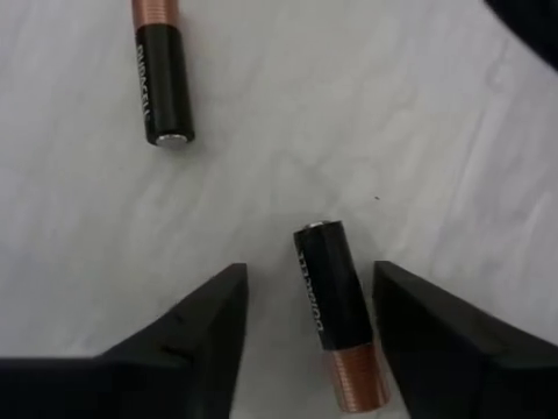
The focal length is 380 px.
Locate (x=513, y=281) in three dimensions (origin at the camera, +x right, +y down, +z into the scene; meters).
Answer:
(0.064, 0.019, 0.103)

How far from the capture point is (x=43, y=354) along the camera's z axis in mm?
102

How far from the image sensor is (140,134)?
10.8 centimetres

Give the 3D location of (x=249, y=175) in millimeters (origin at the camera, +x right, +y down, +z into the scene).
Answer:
(-8, -10, 106)

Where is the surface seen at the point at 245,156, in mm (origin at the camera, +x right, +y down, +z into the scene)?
(-9, -15, 107)

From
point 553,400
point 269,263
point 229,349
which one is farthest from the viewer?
point 269,263

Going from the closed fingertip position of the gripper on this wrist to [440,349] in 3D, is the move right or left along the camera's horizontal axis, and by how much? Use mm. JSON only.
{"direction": "right", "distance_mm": 22}

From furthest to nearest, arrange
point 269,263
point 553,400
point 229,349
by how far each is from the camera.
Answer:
1. point 269,263
2. point 229,349
3. point 553,400

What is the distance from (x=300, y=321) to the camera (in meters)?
0.101

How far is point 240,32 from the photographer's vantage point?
0.364 ft

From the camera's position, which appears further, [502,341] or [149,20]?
[149,20]

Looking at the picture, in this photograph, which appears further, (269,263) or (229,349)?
(269,263)

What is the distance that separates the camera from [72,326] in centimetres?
10.2

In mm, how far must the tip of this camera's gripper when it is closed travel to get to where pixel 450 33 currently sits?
83

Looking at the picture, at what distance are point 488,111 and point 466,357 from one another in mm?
75

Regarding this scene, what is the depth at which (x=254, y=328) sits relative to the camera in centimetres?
10.2

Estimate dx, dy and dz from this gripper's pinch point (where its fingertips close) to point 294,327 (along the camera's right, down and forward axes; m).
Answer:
(-0.004, 0.012, -0.009)

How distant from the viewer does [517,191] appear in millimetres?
105

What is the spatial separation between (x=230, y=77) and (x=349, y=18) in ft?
0.129

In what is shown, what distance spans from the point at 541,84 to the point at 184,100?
0.101 metres

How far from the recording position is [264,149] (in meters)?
0.107

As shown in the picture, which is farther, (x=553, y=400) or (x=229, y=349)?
(x=229, y=349)

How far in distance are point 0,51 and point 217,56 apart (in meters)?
0.066

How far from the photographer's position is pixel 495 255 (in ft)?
0.339

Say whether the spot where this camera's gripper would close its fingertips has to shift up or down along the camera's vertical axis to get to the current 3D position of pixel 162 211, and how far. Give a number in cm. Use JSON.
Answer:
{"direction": "up", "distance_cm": 2.0}

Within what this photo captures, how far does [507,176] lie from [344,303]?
5.9 cm

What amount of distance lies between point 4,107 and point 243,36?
7.4cm
